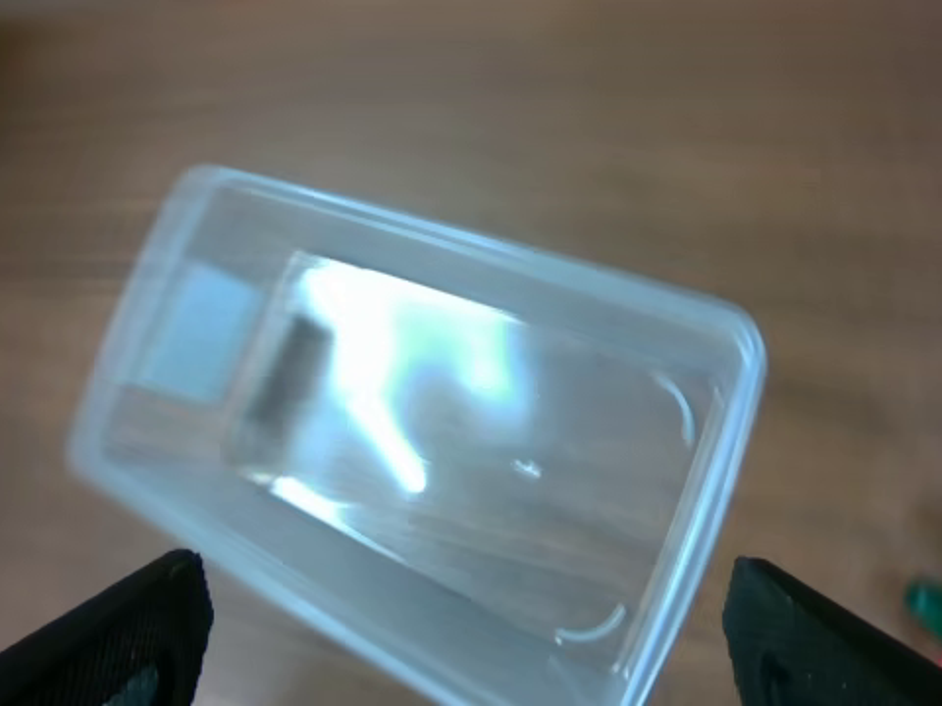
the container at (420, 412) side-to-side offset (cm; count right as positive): -2.9
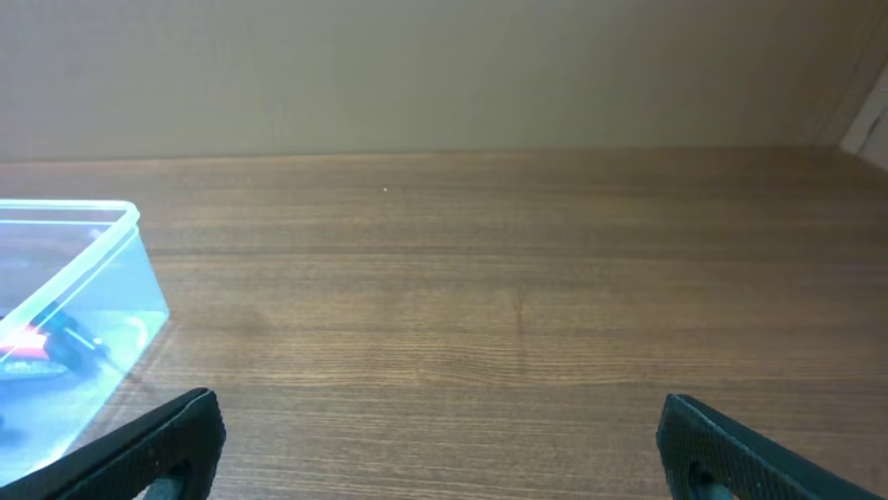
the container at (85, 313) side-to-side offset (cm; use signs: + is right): -21.5
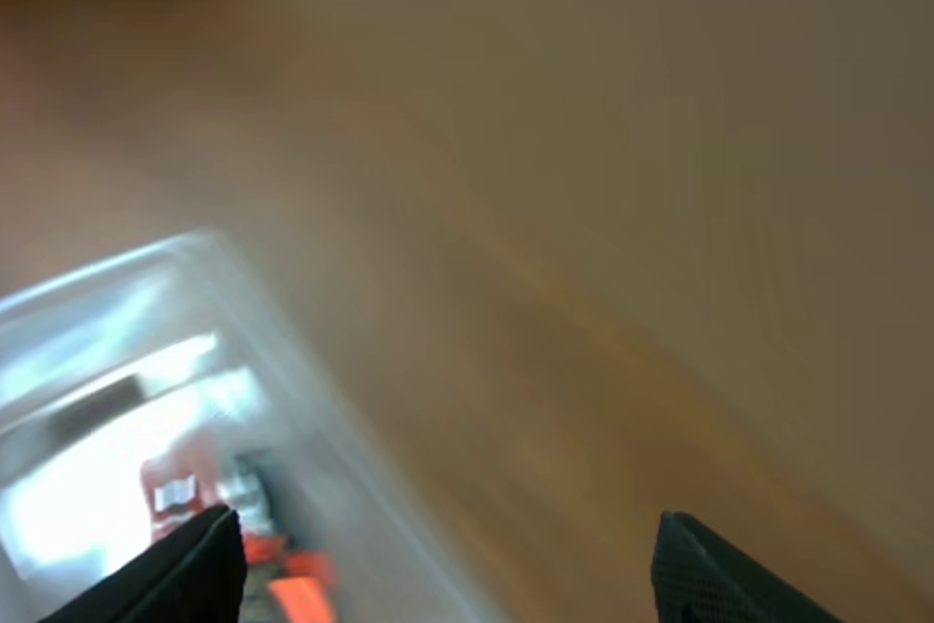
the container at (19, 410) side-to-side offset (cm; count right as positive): -28.6
